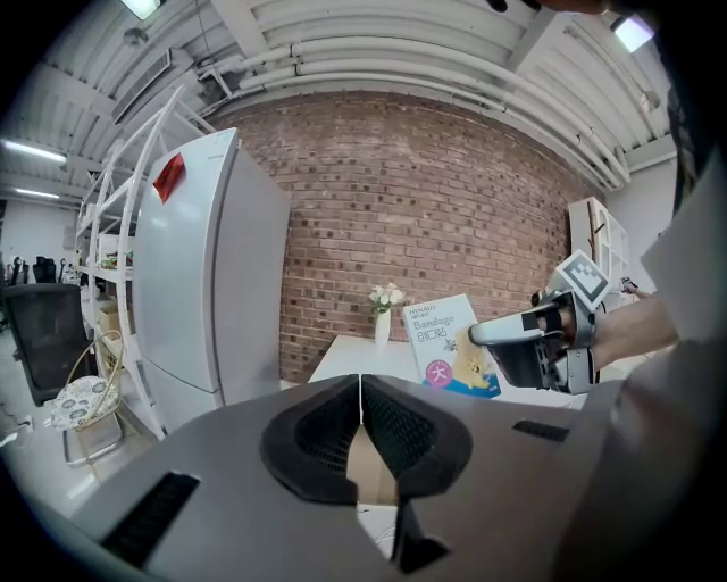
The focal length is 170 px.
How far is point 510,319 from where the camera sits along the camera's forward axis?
6.10 inches

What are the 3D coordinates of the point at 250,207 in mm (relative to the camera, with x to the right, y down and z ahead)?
(-422, -326, 551)

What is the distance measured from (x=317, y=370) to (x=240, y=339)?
13.13 inches

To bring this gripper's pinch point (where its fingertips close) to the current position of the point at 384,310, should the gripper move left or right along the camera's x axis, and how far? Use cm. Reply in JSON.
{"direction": "right", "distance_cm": 11.4}

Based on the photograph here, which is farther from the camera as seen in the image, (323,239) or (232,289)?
(323,239)

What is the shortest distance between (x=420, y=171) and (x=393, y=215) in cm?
36.5

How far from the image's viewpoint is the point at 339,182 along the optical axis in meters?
0.94

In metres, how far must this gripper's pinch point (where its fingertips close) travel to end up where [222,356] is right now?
0.64

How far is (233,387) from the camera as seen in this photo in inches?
20.95

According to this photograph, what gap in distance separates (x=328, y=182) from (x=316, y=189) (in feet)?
0.29

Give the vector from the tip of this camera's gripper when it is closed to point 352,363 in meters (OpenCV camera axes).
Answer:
(-0.042, 0.247, 0.586)

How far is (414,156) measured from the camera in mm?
904

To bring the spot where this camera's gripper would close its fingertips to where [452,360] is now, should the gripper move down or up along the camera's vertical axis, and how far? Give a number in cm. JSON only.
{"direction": "down", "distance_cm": 2.5}

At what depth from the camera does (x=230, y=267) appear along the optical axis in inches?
19.78

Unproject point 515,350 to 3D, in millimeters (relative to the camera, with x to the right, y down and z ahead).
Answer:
(184, 69, 157)

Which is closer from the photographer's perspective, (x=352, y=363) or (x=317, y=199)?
(x=352, y=363)

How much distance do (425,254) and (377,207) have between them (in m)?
0.39

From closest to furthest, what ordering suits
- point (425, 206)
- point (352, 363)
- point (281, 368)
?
1. point (352, 363)
2. point (425, 206)
3. point (281, 368)

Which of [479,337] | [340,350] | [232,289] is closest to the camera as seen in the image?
[479,337]

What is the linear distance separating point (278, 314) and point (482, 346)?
3.206ft

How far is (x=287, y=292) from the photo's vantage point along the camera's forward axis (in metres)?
1.00

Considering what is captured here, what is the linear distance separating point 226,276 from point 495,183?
1.62m

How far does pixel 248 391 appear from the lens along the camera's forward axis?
2.071 ft

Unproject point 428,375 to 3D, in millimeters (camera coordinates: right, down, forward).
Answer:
(75, 92, 172)

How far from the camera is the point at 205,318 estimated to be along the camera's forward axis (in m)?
0.40

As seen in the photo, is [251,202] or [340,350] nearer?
[251,202]

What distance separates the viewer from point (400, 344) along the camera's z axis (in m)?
0.95
